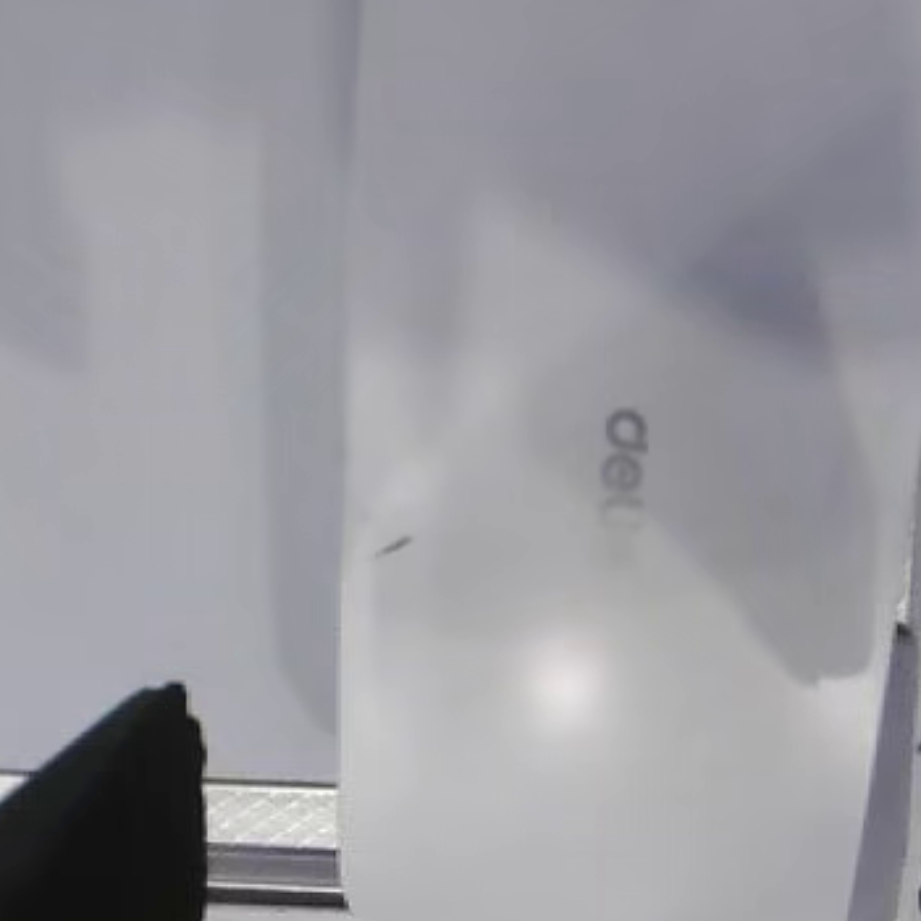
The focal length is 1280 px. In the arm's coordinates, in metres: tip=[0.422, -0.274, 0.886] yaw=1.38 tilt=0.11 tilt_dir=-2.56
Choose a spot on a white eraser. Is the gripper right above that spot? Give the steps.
White eraser: pixel (646, 434)
Spot straight below the gripper: (570, 649)
Offset right in the image ≈ 0.008 m
Offset up in the image ≈ 0.025 m
Image right, in the arm's axes = (cos(yaw), sin(yaw)) = (cos(1.38), sin(1.38)) = (0.190, 0.982)
Image up, in the arm's axes = (-sin(yaw), cos(yaw)) = (-0.982, 0.190)
Move = offset right × image right + offset up × image up = 0.008 × (0.190, 0.982) + 0.025 × (-0.982, 0.190) = (-0.023, 0.013) m
Goal = tip + move = (0.422, -0.274) + (-0.023, 0.013) = (0.399, -0.261) m
Distance to move = √((-0.023)² + 0.013²) = 0.026 m
Lined up (within 0.02 m)? 0.026 ≥ 0.02, so no
